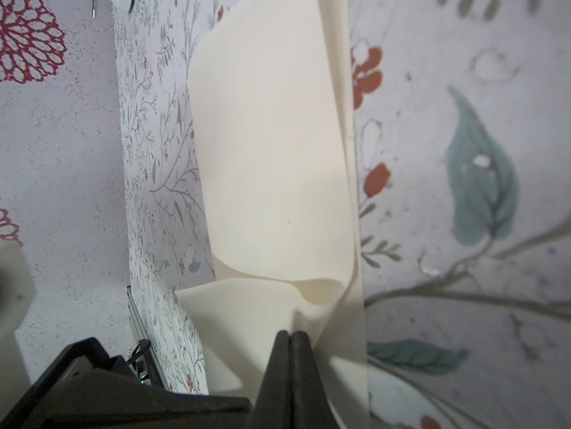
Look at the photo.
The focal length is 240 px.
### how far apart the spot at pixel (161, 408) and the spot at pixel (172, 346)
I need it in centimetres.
~20.2 cm

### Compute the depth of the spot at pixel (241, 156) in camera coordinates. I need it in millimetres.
~120 mm

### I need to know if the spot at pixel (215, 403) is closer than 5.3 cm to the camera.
no

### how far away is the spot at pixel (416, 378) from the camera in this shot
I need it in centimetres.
~6.3 cm

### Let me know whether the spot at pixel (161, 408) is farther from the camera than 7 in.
no

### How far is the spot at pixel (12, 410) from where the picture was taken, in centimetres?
~11.2 cm

